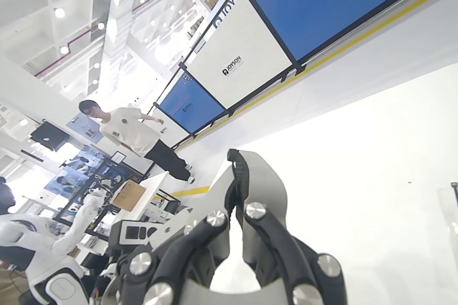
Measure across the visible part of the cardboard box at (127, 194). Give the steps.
True span ≈ 24.3 cm
Opposite edges: (119, 208), (136, 183)
Span in the image = √((136 - 119)² + (208 - 183)²) = 30 px
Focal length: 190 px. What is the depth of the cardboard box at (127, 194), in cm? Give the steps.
Depth = focal length · true span / span in the image = 190 · 24.3 / 30 = 153.9 cm
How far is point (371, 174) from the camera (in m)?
0.302
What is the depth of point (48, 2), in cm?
294.5
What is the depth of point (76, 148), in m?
4.374
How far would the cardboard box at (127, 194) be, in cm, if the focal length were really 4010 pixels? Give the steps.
Depth = focal length · true span / span in the image = 4010 · 24.3 / 30 = 3248.1 cm
